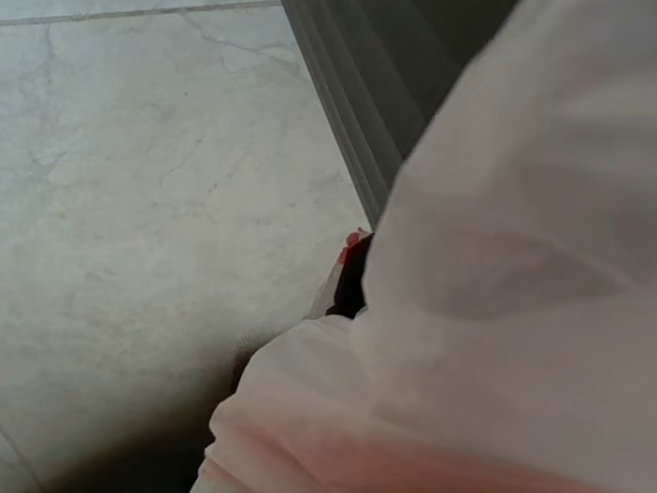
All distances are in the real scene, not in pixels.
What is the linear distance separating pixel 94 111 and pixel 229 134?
7.2 cm

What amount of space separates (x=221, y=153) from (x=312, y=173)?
2.53 inches

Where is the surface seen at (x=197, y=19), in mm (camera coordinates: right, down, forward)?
(-64, -112, 310)

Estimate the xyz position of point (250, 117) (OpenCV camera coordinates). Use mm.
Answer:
(-44, -74, 359)

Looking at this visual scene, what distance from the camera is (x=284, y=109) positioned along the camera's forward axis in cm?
36.2

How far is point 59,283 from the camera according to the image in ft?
1.289

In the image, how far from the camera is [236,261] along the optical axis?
433 mm

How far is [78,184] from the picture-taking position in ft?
1.151

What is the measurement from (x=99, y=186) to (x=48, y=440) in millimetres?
251

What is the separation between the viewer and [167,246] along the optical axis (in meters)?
0.403

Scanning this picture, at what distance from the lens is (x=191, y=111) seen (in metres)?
0.343

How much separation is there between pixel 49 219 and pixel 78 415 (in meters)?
0.198

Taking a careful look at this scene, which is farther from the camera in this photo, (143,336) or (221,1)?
(143,336)

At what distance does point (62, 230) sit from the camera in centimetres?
36.7

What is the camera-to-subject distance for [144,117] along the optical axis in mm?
336

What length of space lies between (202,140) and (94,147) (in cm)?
5.7

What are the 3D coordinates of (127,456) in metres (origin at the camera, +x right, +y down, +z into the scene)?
(-0.178, 0.186, 0.541)

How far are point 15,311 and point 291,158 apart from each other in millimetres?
200

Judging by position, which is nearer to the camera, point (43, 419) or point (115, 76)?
point (115, 76)

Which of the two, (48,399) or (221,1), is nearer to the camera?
(221,1)

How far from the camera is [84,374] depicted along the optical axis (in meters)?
0.455
